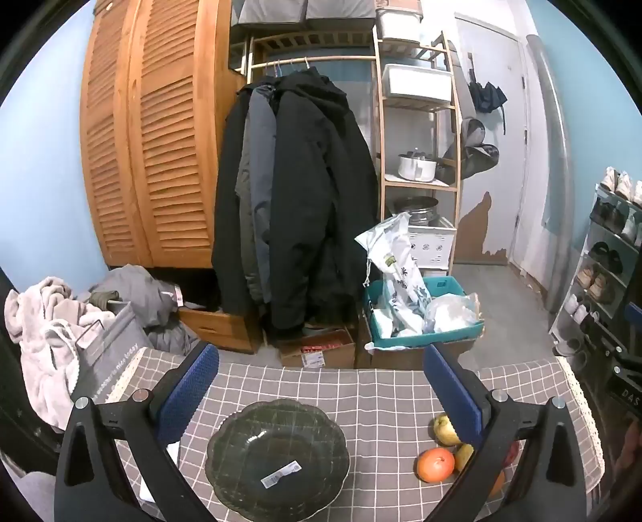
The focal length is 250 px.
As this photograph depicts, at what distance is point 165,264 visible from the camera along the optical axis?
2.718ft

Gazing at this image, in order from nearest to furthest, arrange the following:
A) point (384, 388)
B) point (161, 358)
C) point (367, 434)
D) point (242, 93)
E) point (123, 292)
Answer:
point (367, 434), point (384, 388), point (161, 358), point (242, 93), point (123, 292)

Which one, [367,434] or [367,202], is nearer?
[367,434]

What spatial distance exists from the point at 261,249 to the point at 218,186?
23.0cm

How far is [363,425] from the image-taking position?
1.230 ft

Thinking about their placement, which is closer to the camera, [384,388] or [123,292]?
[384,388]

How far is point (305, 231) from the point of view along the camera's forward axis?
61.4 centimetres

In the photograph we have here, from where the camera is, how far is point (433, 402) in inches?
16.32

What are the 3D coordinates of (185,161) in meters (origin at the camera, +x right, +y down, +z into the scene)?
(-0.418, -0.343, 0.635)

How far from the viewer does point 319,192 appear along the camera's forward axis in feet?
2.015

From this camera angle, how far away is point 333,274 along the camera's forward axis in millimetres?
760

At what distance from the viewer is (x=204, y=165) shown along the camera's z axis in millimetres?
637

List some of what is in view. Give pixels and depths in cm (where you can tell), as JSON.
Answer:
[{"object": "wooden shelf", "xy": [420, 104], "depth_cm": 70.9}, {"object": "dark green scalloped glass plate", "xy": [277, 458]}]

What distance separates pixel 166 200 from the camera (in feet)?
2.309

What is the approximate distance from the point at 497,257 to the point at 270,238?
1878 millimetres

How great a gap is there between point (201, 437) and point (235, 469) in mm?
108

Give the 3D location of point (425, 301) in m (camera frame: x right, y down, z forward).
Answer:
(0.328, 0.093, 0.708)

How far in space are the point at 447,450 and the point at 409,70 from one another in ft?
3.173
